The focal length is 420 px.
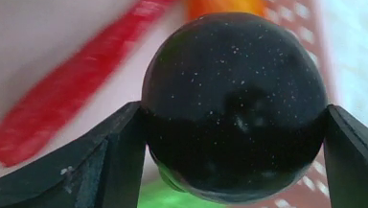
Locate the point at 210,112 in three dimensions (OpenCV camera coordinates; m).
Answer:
(0.008, 0.002, 0.118)

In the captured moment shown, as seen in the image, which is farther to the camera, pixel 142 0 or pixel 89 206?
pixel 142 0

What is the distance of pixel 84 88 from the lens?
253mm

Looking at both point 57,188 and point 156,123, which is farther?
point 156,123

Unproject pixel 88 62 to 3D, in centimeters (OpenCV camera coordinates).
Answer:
(-5.5, -2.5, 25.1)

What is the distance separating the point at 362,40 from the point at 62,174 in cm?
31.4

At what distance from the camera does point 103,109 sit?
0.919ft

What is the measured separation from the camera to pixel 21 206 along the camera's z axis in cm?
6.7

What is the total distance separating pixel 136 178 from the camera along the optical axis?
0.135 meters

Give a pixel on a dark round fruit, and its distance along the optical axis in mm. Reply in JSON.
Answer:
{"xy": [234, 101], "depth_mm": 117}

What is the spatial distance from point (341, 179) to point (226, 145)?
0.112 ft

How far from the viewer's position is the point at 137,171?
0.135 metres

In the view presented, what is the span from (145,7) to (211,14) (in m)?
0.131

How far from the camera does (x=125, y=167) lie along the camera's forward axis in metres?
0.121

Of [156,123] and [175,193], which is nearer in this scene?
[156,123]

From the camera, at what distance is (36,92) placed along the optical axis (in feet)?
0.808

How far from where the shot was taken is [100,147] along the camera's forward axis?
0.345ft

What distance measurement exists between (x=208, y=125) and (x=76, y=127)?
0.571ft
